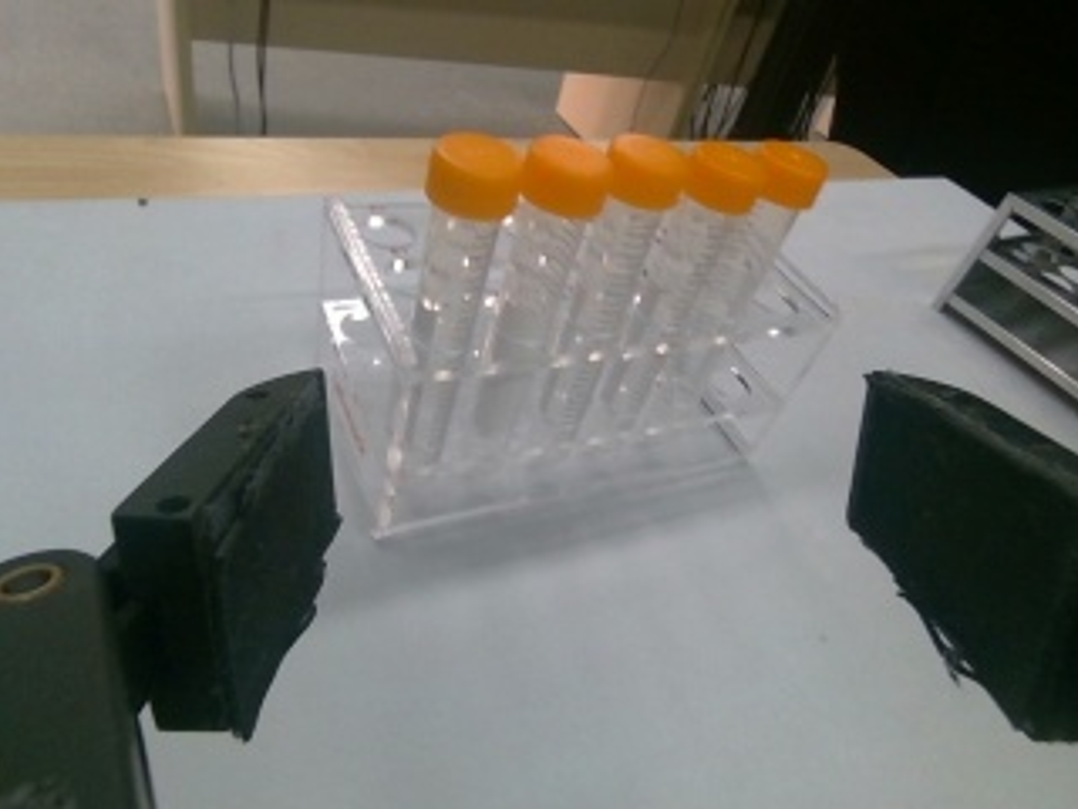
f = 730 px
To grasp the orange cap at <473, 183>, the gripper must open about 0.8 in.
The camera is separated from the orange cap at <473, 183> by 6.2 in.
